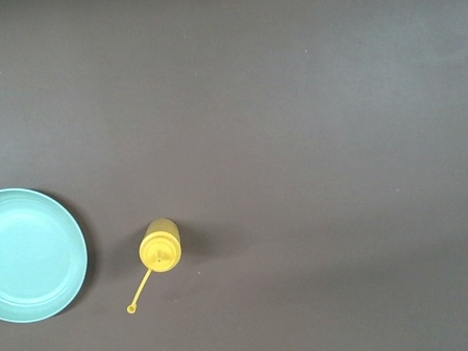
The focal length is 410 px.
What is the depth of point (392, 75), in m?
0.57
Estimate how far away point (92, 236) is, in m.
0.60
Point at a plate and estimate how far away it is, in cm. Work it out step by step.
Pixel: (17, 247)
Endpoints: (18, 189), (18, 322)
Span in the image = 322 − 189 = 133 px
True span ≈ 19.7 cm
Distance = focal length × true span ÷ span in the image = 410 × 19.7 ÷ 133 = 60.7 cm
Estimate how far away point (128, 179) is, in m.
0.59
